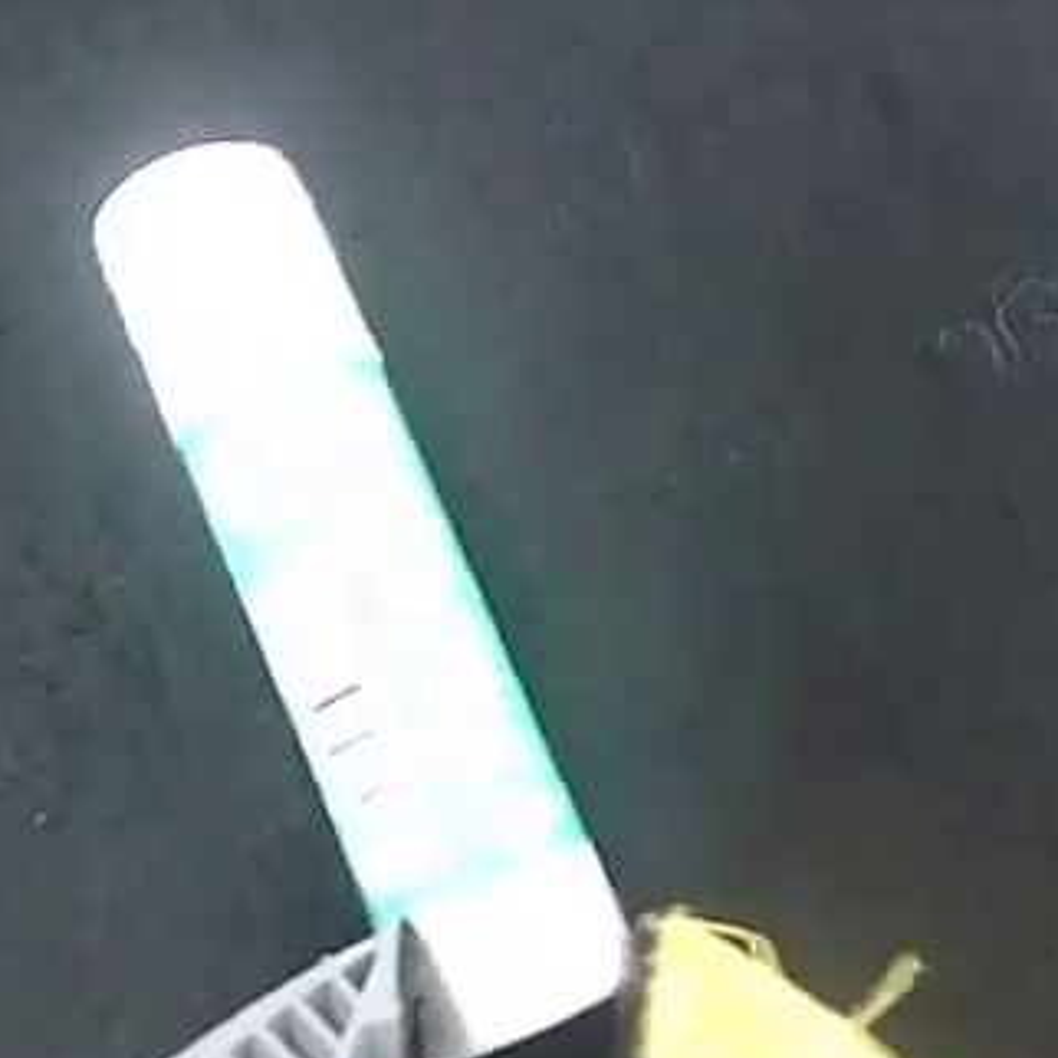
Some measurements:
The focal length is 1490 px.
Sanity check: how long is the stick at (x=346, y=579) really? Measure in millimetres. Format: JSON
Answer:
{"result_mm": 93}
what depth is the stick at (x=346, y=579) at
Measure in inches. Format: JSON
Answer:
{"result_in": 5.5}
